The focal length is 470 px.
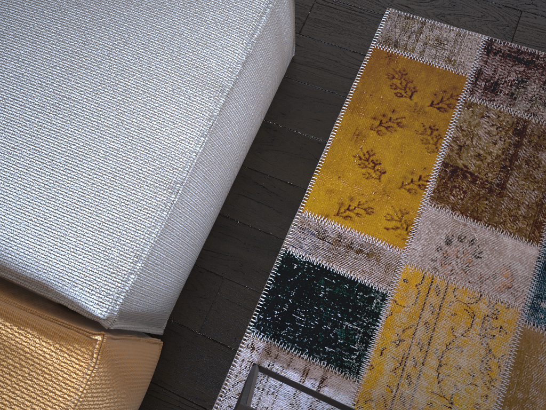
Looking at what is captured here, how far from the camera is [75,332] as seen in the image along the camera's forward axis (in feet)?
2.79

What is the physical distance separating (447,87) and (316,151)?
1.34 ft

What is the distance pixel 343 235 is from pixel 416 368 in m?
0.36

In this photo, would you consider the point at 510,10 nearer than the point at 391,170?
No

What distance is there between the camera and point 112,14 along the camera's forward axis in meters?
1.01

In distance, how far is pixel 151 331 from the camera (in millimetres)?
1101

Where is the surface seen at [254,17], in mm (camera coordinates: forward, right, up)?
(1029, -40, 414)

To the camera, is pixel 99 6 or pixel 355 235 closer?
pixel 99 6

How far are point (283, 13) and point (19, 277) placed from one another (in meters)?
0.81

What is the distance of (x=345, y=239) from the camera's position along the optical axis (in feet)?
3.98

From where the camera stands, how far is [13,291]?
925 mm

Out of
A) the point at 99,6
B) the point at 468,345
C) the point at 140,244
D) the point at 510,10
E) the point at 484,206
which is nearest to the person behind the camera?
the point at 140,244

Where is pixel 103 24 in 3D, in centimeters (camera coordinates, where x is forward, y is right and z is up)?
(100, -36, 39)

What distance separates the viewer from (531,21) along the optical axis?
1376mm

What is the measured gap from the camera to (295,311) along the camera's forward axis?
3.84ft

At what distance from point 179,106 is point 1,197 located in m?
0.39

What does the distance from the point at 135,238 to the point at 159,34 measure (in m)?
0.43

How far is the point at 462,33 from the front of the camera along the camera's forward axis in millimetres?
1371

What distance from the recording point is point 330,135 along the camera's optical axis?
51.4 inches

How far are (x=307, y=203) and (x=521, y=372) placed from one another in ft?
2.10

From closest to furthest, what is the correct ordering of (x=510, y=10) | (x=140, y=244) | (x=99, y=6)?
(x=140, y=244) → (x=99, y=6) → (x=510, y=10)

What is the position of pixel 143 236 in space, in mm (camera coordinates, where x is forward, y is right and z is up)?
(900, -246, -55)

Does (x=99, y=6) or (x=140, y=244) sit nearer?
(x=140, y=244)
